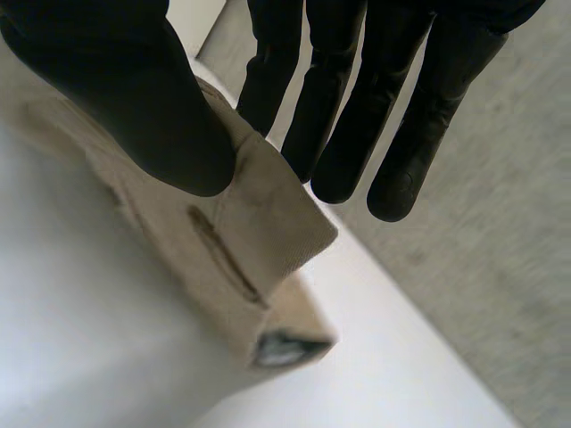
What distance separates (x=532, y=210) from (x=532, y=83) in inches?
8.14

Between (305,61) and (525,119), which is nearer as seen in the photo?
(525,119)

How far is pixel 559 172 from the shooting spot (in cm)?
54.8

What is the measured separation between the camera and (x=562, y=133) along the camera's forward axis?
0.54 metres

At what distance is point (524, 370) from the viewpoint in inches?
23.18

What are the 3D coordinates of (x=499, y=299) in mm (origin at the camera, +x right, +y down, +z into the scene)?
(376, 153, 604)

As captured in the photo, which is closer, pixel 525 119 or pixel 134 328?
pixel 134 328

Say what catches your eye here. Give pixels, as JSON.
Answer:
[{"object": "buttonhole", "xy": [224, 255]}]

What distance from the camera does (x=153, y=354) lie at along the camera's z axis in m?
0.30

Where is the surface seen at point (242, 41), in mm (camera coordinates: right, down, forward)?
(-102, -433, 893)

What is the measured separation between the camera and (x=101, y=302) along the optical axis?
0.989 feet

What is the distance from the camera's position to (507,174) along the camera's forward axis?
1.929 feet

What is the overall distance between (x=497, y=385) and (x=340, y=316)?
13.67 inches

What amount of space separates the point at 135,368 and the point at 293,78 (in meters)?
0.70

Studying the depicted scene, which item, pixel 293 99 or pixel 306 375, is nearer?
pixel 306 375

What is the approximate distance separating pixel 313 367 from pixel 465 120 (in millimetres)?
497

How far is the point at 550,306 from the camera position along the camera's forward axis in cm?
56.4

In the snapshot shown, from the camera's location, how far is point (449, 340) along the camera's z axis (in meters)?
0.65
